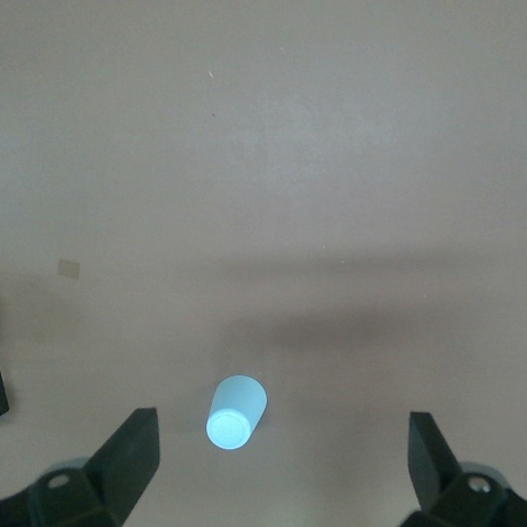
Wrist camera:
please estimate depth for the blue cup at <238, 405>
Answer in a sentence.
The blue cup at <238, 405> sits about 54.7 cm away.
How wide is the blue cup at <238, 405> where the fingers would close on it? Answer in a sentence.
It's about 6.7 cm across.
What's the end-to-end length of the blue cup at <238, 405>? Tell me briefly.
10.2 cm or so.
